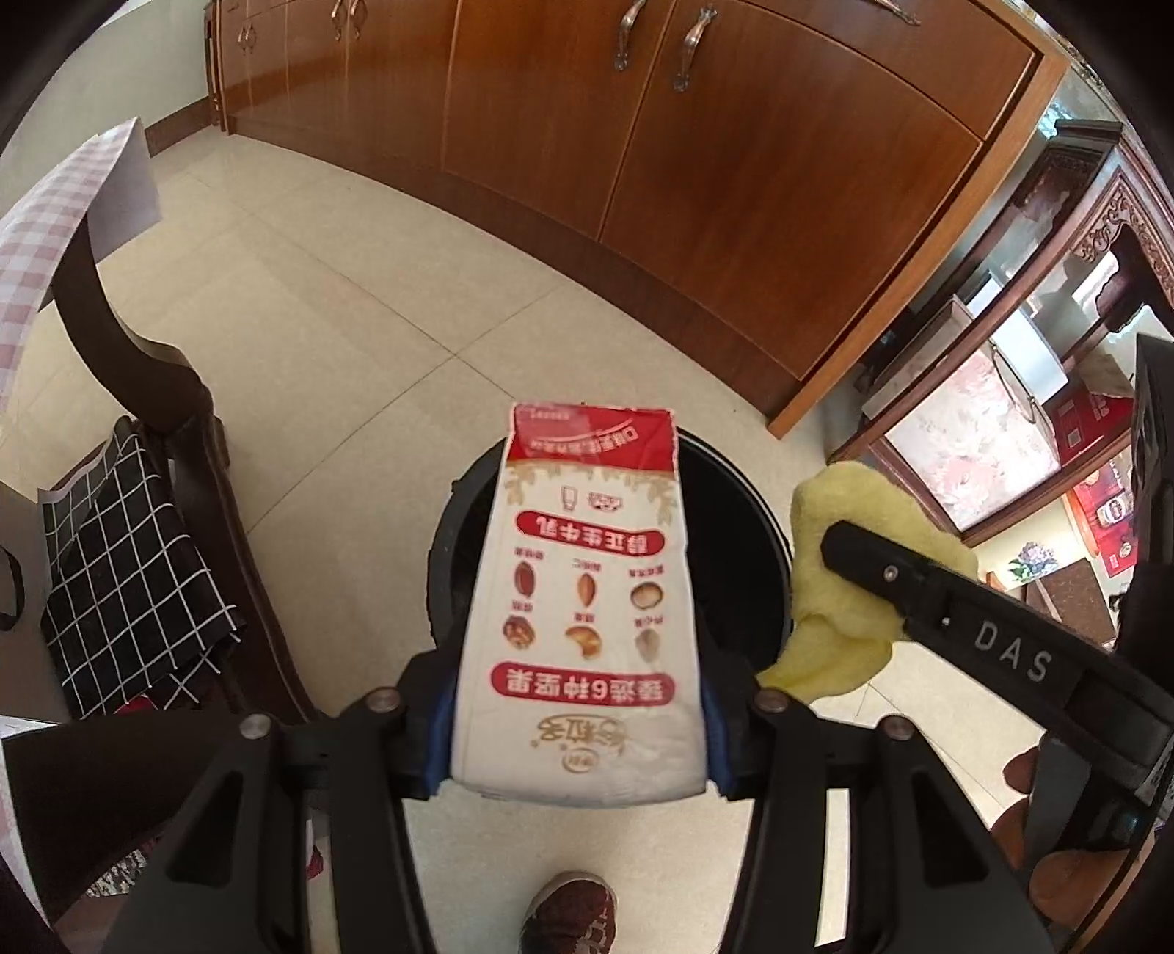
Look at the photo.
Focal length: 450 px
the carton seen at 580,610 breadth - 0.049m.
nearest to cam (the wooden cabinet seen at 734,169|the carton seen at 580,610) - The carton.
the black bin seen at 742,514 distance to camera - 0.316m.
